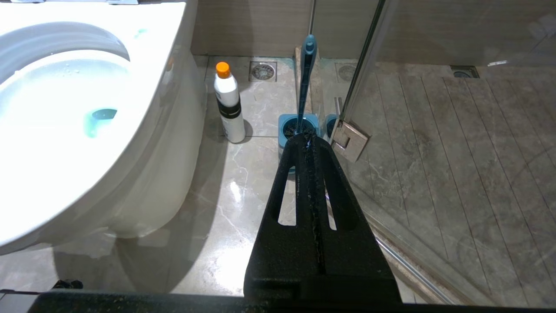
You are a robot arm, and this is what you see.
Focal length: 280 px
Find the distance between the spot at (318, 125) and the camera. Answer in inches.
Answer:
27.3in
